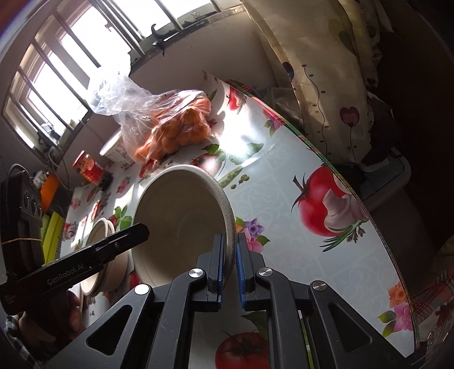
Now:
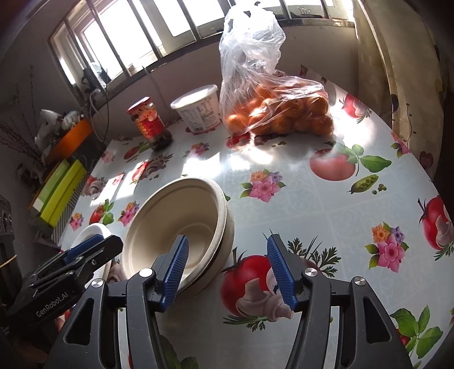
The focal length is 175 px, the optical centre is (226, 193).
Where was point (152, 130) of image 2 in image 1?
[94, 176]
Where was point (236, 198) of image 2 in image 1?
hidden
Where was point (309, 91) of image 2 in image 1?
[183, 105]
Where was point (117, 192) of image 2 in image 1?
[84, 232]
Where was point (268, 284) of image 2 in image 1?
hidden
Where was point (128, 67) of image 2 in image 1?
[68, 122]
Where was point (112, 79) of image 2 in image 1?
[61, 135]
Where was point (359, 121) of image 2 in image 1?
[239, 111]
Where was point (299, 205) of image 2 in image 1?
hidden
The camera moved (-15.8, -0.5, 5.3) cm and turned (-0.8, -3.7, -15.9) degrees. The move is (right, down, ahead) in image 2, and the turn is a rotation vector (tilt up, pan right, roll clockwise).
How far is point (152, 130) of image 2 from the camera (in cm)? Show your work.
Match in image 1: (94, 176)
Lens distortion: too large to triangulate
Depth: about 37.8 cm
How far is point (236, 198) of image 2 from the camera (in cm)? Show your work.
Match in image 1: hidden, so can't triangulate
Depth: about 23.0 cm
